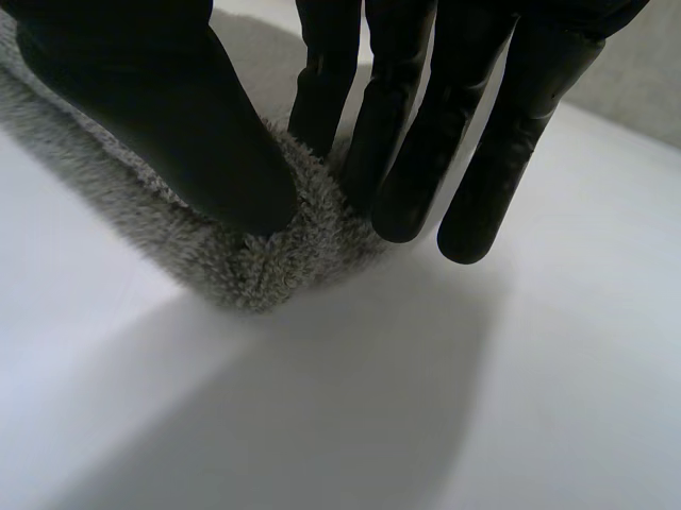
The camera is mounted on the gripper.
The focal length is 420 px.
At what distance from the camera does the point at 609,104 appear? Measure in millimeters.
579 mm.
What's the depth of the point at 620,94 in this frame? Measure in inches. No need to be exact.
22 in.
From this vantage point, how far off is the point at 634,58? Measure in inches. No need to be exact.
21 in.
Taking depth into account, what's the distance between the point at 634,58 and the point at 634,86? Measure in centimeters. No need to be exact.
3 cm.
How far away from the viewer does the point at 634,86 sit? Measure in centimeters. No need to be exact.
56 cm.
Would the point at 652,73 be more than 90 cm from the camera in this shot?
No.
